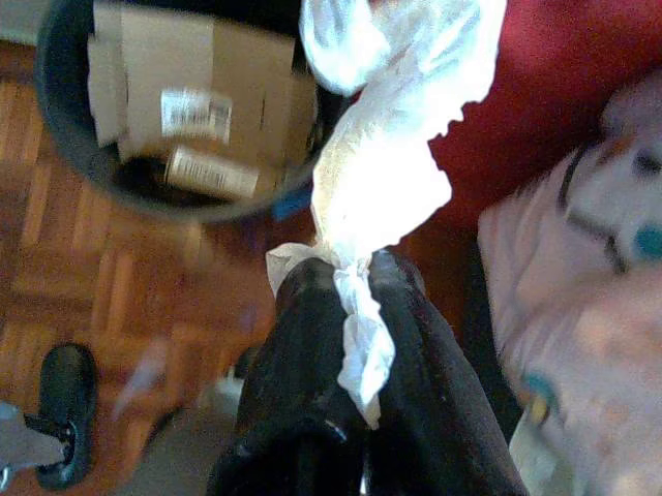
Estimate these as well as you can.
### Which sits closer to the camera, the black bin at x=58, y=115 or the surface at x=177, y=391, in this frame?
The black bin at x=58, y=115

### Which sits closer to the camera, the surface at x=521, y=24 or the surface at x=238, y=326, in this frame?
The surface at x=521, y=24

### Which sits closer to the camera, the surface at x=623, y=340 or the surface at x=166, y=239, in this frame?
The surface at x=623, y=340

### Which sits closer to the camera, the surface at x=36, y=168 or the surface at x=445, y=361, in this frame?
The surface at x=445, y=361

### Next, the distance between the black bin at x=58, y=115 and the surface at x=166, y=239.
296 millimetres

